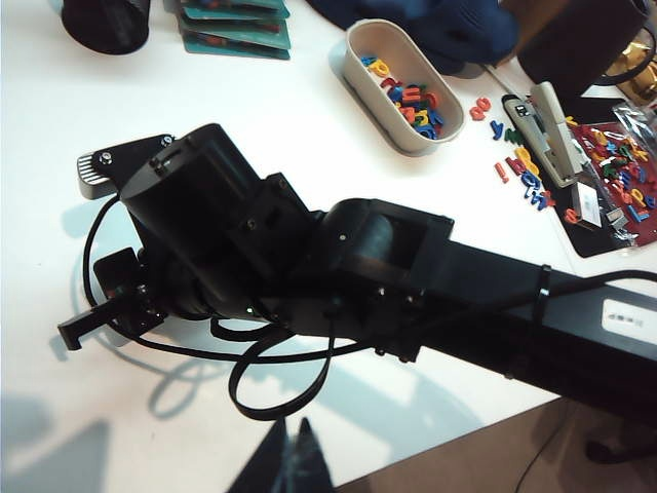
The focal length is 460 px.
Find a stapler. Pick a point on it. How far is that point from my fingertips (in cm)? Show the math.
Where the fingertips would meet: at (291, 434), depth ≈ 9.5 cm
Stapler: at (539, 118), depth ≈ 72.9 cm
Ahead = object depth - fingertip depth = 72.9 - 9.5 = 63.4 cm
Right of the fingertips ≈ 32.4 cm
Down from the fingertips ≈ -23.9 cm
Distance = sqrt(ahead^2 + right^2 + down^2) = sqrt(63.4^2 + 32.4^2 + (-23.9)^2) = 75.1 cm
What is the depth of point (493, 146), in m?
0.693
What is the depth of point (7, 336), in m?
0.356
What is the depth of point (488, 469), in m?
1.322
